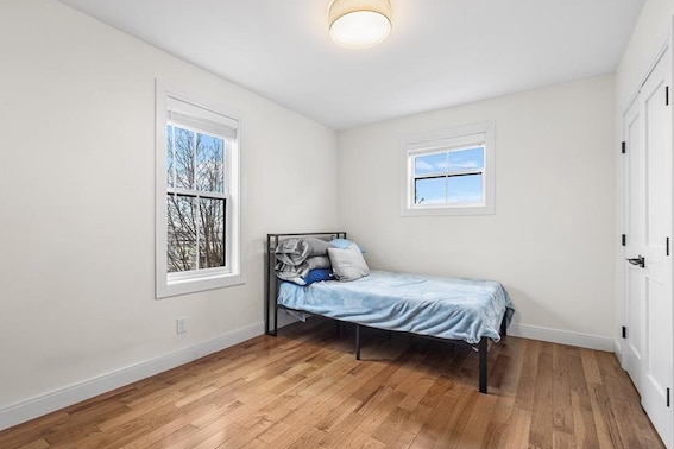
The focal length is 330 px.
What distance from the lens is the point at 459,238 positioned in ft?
12.4

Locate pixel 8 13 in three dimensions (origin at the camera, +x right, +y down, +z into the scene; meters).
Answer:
(-1.89, -1.21, 1.82)

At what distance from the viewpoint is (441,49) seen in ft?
8.58

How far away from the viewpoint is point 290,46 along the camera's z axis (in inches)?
101

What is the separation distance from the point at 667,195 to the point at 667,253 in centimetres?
31

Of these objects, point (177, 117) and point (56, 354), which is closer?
point (56, 354)

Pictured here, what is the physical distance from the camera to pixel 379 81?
316 centimetres

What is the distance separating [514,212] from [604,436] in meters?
2.14

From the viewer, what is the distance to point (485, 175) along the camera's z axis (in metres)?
3.63

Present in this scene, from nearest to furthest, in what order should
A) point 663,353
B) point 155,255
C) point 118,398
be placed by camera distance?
point 663,353
point 118,398
point 155,255

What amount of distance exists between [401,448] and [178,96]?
116 inches

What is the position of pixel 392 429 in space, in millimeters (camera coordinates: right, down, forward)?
(313, 1168, 1841)

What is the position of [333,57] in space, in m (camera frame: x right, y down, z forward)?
(-0.04, -1.38, 2.72)

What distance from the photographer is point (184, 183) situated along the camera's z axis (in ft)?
9.42

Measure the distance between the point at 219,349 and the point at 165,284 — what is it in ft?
2.74

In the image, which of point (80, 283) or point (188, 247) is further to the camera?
point (188, 247)

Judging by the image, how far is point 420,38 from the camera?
2.47 m

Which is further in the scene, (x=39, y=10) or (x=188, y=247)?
(x=188, y=247)

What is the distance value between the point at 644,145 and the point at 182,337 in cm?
364

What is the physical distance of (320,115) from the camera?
411 centimetres

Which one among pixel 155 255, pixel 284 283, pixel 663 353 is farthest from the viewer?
pixel 284 283

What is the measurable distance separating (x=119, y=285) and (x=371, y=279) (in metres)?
2.28

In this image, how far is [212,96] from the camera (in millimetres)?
2961
